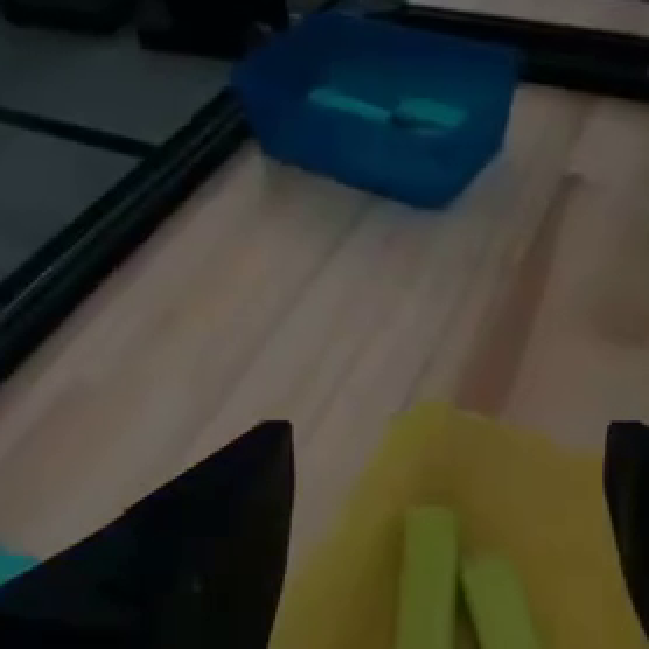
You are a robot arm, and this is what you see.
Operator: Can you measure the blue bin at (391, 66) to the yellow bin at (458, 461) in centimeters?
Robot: 37.2
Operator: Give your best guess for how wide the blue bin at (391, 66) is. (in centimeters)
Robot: 19.9
